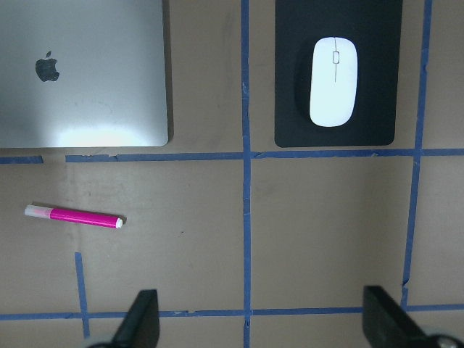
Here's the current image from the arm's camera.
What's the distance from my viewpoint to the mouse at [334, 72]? About 42.3cm
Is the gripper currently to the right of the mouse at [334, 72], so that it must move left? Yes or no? No
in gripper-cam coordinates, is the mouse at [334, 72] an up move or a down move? Up
